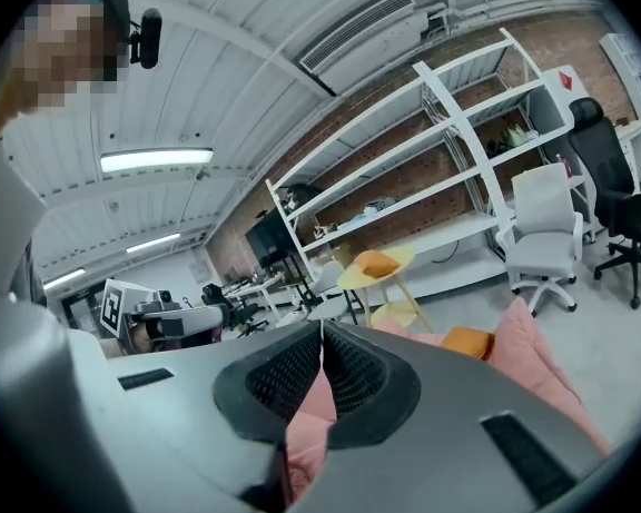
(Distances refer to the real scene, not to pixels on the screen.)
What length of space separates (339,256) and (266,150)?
7.558ft

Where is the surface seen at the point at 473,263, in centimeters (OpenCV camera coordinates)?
(146.5, 9.2, 128.4)

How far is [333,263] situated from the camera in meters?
1.707

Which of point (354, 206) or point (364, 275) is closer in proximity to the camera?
point (364, 275)

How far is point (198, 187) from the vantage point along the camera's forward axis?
2.553 m

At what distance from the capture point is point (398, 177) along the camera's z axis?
67.31 inches

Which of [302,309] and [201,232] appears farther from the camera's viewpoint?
[201,232]

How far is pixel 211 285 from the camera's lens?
8.620ft

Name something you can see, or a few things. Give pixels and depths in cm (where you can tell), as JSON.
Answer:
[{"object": "cushion", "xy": [469, 343], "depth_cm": 45.6}, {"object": "pink padding", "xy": [540, 367]}]

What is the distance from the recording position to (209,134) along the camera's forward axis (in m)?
1.576

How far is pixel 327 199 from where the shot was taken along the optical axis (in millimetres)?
1916

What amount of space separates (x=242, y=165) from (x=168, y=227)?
2340 mm

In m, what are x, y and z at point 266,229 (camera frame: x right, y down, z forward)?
(-0.835, -0.406, 2.511)

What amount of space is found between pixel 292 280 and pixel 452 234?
2.234 m

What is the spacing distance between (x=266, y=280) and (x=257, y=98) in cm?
285.4

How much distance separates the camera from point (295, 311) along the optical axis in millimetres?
2734

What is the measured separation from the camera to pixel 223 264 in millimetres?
4698

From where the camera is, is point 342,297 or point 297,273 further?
point 297,273
